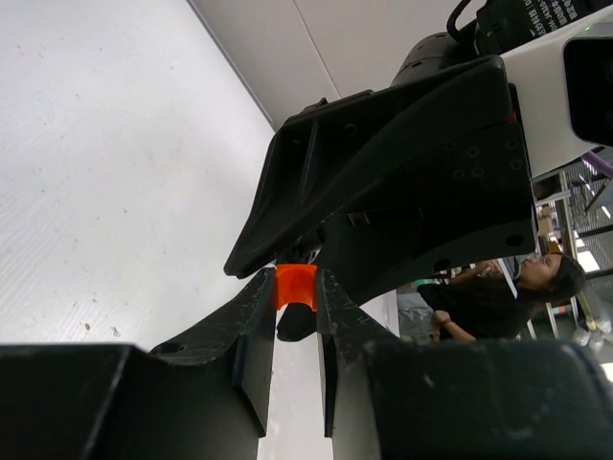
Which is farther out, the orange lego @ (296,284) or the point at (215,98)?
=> the point at (215,98)
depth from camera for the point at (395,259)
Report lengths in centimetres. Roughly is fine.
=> 17 cm
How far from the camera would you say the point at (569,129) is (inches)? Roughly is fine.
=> 6 in
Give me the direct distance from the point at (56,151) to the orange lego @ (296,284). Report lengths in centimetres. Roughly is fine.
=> 33 cm
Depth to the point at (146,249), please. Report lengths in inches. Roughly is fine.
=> 16 in
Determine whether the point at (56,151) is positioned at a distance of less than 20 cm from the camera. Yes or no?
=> no
